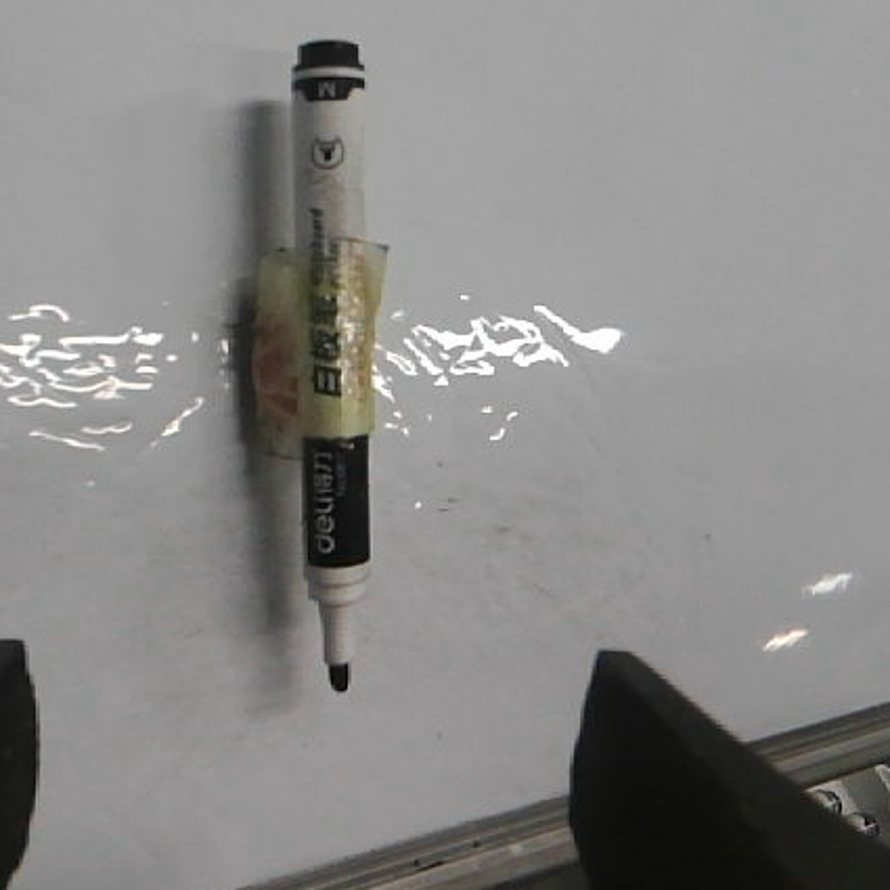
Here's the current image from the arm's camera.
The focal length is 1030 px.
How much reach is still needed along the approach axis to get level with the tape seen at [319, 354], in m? 0.106 meters ahead.
